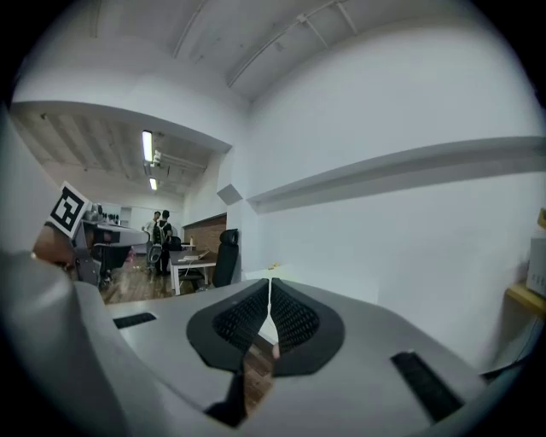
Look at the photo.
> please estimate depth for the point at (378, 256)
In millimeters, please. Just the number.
598
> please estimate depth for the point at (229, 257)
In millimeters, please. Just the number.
1125
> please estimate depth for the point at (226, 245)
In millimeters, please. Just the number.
1269
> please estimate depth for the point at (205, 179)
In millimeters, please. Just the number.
2848
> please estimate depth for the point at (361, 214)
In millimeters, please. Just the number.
694
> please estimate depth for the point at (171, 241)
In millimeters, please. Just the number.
2379
